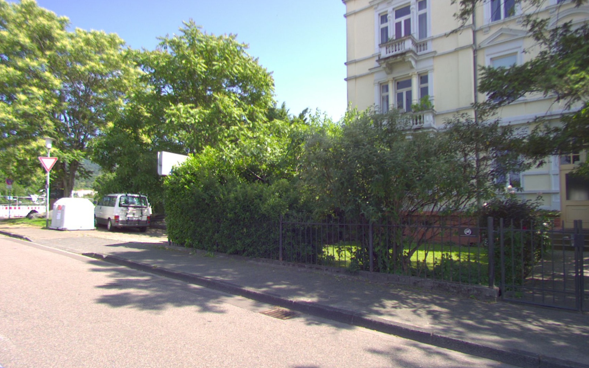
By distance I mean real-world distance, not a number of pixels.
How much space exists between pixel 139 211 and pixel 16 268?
378 inches

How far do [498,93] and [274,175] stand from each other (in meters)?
6.60

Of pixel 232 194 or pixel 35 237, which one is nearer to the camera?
pixel 232 194

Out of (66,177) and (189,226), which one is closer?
(189,226)

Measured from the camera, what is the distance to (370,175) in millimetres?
7719

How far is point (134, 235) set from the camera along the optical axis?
17266mm

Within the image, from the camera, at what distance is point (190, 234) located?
10270mm

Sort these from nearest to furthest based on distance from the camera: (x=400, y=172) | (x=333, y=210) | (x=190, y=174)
(x=400, y=172) → (x=333, y=210) → (x=190, y=174)

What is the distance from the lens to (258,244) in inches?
347

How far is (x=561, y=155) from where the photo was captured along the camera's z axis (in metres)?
7.71

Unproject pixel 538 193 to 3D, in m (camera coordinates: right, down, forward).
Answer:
(9.97, 0.39, 15.10)

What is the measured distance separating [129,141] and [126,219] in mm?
3838

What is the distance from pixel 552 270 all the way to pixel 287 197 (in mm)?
7438

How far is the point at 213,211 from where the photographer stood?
9778mm

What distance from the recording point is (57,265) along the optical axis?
8588 mm

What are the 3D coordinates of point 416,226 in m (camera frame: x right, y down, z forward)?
(2.17, 0.75, 6.48)

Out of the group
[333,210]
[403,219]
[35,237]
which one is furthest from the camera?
[35,237]

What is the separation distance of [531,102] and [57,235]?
20.9m

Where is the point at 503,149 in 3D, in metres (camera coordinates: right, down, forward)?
(3.60, -0.57, 6.36)

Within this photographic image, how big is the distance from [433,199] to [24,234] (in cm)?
1746

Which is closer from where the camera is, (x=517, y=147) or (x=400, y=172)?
(x=400, y=172)

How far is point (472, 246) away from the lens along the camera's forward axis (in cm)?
1529

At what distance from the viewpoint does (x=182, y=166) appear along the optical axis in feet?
34.6
